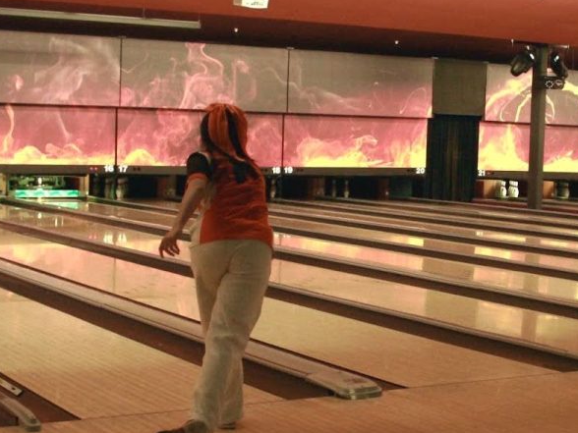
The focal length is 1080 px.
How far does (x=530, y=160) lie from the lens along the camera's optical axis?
14.8 meters

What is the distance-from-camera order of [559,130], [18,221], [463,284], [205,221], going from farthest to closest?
[559,130] > [18,221] > [463,284] > [205,221]

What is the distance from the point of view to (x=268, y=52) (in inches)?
571

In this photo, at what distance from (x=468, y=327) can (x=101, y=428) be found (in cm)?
243

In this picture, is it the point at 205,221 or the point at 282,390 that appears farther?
the point at 282,390

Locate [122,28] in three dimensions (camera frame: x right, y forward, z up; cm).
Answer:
(-207, 1356, 234)

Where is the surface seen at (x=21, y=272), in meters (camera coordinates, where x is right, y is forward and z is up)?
(-1.68, 6.88, -0.35)

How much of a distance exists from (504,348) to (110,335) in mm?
1792

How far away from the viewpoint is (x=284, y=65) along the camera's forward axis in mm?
14636

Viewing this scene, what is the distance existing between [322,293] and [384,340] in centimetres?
143

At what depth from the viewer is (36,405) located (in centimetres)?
366

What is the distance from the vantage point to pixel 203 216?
3.21 m

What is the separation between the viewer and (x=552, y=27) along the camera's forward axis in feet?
41.5

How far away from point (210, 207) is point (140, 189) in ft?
39.8

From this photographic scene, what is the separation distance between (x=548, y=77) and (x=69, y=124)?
628cm

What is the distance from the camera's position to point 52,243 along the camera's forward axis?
28.5ft

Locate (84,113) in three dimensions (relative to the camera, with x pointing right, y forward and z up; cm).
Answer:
(-257, 1368, 130)

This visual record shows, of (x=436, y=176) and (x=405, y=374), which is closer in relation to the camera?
(x=405, y=374)

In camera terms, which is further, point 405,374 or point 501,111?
point 501,111

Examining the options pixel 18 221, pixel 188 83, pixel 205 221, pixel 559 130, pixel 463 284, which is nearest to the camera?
pixel 205 221

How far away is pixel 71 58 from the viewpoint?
13465 mm

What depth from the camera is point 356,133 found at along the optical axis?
1527 cm

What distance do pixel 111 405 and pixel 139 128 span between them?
10.6 metres
